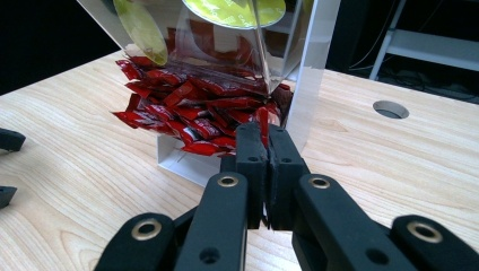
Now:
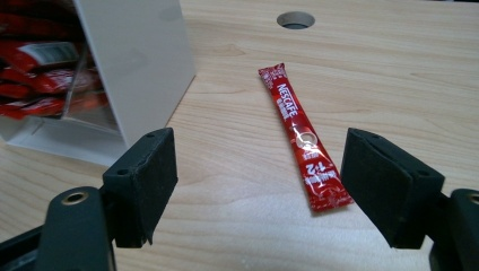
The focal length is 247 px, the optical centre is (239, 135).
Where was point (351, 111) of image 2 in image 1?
[454, 206]
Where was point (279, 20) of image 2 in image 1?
[374, 106]
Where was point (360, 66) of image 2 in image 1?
[458, 165]
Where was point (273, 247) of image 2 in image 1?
out of view
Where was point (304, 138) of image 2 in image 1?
hidden
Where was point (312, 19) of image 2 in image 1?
[405, 111]
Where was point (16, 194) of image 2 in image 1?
[169, 209]
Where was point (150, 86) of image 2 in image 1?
hidden
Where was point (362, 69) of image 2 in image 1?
[460, 169]
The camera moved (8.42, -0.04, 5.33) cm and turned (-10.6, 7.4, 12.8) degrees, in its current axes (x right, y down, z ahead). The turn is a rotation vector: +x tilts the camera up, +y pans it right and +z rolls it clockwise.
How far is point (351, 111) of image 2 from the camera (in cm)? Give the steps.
In image 1: (454, 206)
Lens distortion: small
With the camera's turn undone = (454, 206) rotated by (10.6, -7.4, -12.8) degrees = (405, 114)
Disparity in x = 405 − 351 = 54 px
Pixels from centre = 405 − 239 = 166 px
Depth = (focal length × move right − pixels from centre × move ahead) ÷ disparity = (247 × 8.42 − 166 × 5.33) ÷ 54 = (2079.74 − 884.78) ÷ 54 = 1194.96 ÷ 54 = 22.1 cm
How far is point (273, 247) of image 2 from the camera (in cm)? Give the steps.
In image 1: out of view, so can't triangulate
Depth by eye ≈ 15.0 cm
